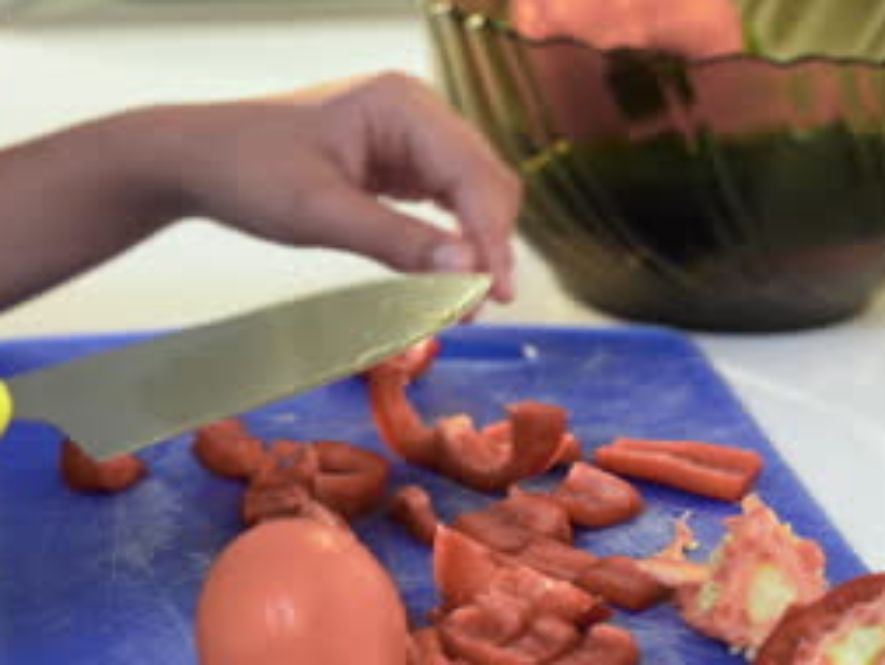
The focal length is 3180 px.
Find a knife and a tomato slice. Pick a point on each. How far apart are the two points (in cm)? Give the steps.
Knife: pixel (169, 379), depth ≈ 101.3 cm
Tomato slice: pixel (683, 467), depth ≈ 104.0 cm
Difference in the image plane ≈ 17.1 cm
Depth difference = 104.0 - 101.3 = 2.7 cm
Total distance = √(difference in the image plane² + depth difference²) = √(17.1² + 2.7²) = 17.3 cm
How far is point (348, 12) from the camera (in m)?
1.559
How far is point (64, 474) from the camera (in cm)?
105.3
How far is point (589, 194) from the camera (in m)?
1.174
